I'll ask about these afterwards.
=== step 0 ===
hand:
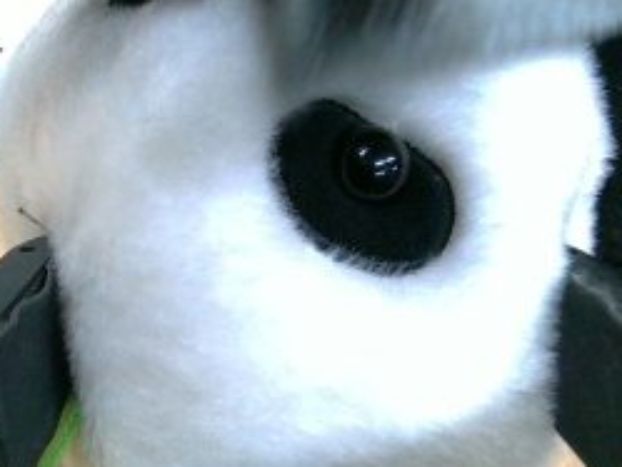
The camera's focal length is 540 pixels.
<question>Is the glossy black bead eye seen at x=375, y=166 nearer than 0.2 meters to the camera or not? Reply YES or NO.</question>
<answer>YES</answer>
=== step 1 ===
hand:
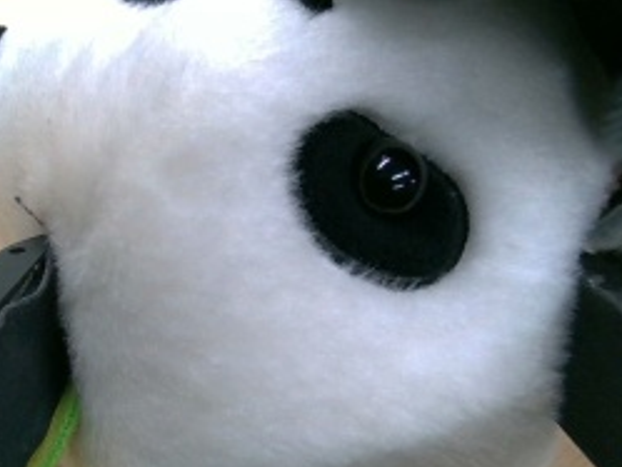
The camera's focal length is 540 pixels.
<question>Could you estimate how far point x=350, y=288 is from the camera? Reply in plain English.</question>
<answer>About 0.072 meters.</answer>
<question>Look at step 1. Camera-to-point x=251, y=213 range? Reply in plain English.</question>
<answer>Roughly 0.079 meters from the viewpoint.</answer>
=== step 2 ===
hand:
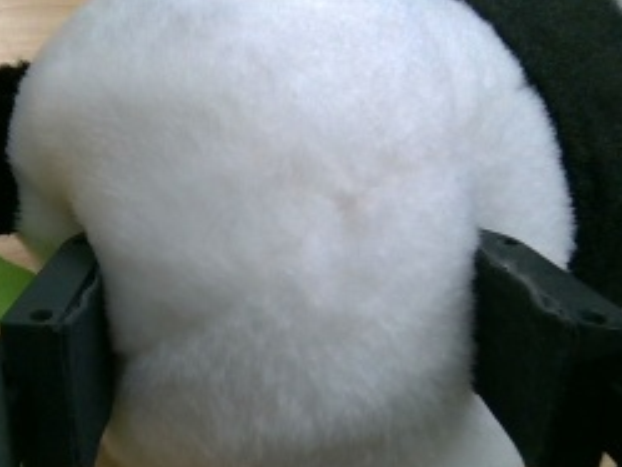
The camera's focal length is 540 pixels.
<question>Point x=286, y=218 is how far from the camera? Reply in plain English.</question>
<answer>About 0.088 meters from the camera.</answer>
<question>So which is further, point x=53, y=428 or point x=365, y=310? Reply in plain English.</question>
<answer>Point x=365, y=310 sits farther back.</answer>
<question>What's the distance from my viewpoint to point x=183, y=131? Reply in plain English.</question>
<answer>Estimated at 0.088 meters.</answer>
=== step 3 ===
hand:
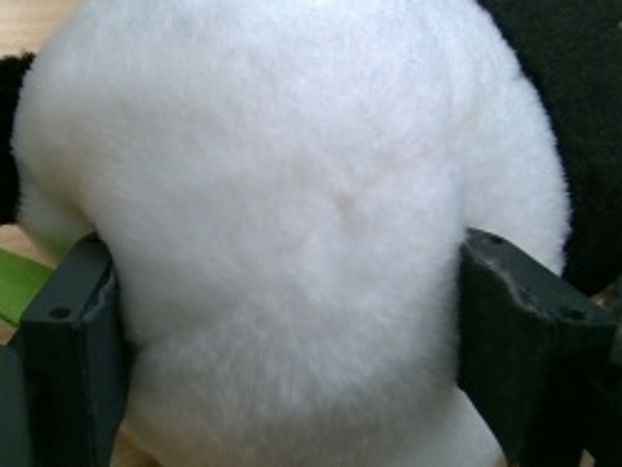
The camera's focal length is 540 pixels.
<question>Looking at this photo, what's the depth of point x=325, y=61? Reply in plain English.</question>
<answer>Close to 0.090 meters.</answer>
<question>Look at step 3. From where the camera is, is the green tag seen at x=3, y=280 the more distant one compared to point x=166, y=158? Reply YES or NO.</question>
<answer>YES</answer>
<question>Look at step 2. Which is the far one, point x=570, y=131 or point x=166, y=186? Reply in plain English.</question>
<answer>It's point x=570, y=131.</answer>
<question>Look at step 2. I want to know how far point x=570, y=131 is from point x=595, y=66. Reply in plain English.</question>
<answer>Roughly 0.015 meters in a straight line.</answer>
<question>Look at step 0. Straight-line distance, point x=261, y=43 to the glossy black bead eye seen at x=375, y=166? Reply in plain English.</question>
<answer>About 0.025 meters apart.</answer>
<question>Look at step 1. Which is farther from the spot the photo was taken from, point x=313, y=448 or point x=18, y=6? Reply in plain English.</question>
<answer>That's point x=18, y=6.</answer>
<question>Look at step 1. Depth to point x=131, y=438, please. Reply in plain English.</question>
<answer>It's roughly 0.075 meters from the lens.</answer>
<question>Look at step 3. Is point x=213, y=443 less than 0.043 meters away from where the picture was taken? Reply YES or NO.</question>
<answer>NO</answer>
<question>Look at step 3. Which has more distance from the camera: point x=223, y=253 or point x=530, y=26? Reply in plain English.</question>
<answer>Point x=530, y=26 lies farther out.</answer>
